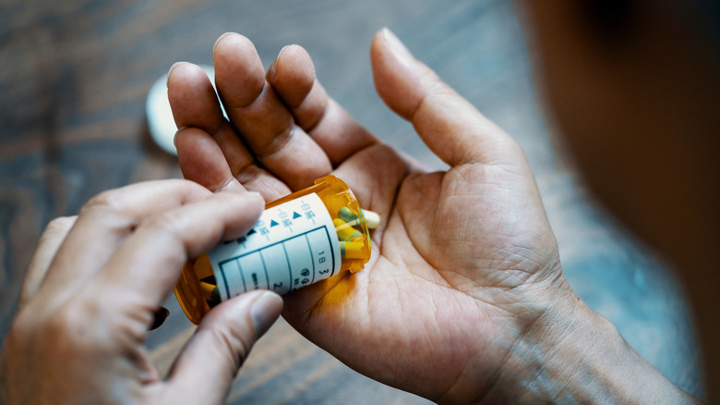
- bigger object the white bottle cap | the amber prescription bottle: the amber prescription bottle
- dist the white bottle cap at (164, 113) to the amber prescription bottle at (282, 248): 0.13 meters
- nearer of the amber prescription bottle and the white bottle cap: the amber prescription bottle
